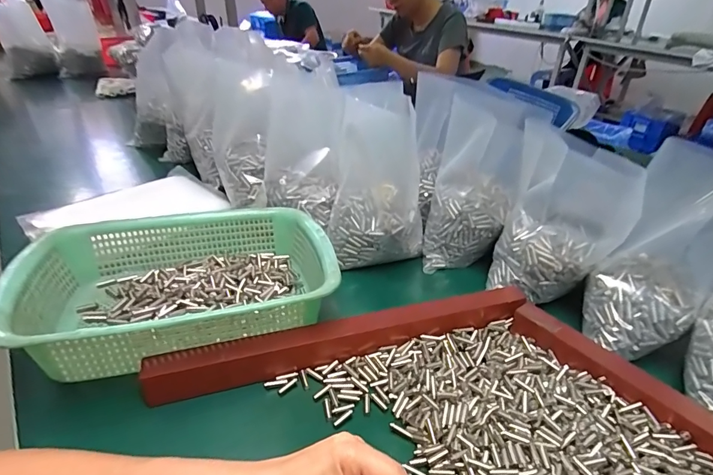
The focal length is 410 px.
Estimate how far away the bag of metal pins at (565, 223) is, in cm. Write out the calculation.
Edges: (580, 139), (538, 304)
Physical span ≈ 20.5 cm
Span in the image = √((580 − 538)² + (304 − 139)²) = 170 px
Distance = focal length × physical span ÷ span in the image = 410 × 20.5 ÷ 170 = 49.4 cm
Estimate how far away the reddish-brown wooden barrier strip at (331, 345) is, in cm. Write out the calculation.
Edges: (139, 384), (525, 297)
Physical span ≈ 41.6 cm
Span in the image = √((525 − 139)² + (384 − 297)²) = 396 px
Distance = focal length × physical span ÷ span in the image = 410 × 41.6 ÷ 396 = 43.1 cm
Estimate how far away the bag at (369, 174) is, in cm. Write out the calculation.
Edges: (369, 83), (378, 264)
Physical span ≈ 24.7 cm
Span in the image = √((378 − 369)² + (264 − 83)²) = 181 px
Distance = focal length × physical span ÷ span in the image = 410 × 24.7 ÷ 181 = 56.0 cm
